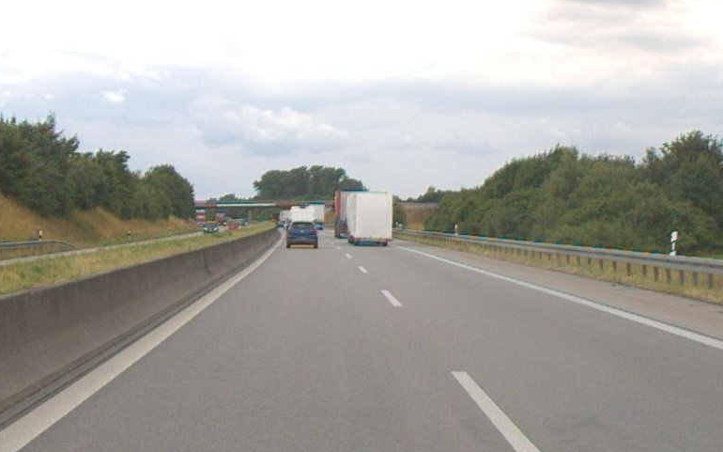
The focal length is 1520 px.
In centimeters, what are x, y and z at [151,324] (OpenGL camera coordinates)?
(-305, -136, -2200)

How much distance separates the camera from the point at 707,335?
66.9 feet

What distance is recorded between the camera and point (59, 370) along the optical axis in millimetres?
14510

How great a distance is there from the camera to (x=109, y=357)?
1666cm

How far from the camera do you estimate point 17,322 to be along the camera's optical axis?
1366 cm

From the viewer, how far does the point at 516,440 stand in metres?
10.7

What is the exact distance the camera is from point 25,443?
1040 centimetres

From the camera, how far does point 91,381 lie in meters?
14.4

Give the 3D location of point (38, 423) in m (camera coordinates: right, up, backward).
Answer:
(-2.45, -1.42, -11.46)

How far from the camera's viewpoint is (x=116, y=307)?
1987 centimetres

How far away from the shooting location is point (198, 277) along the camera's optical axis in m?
32.8

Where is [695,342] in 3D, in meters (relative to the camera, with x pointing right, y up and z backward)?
(4.26, -1.41, -19.41)
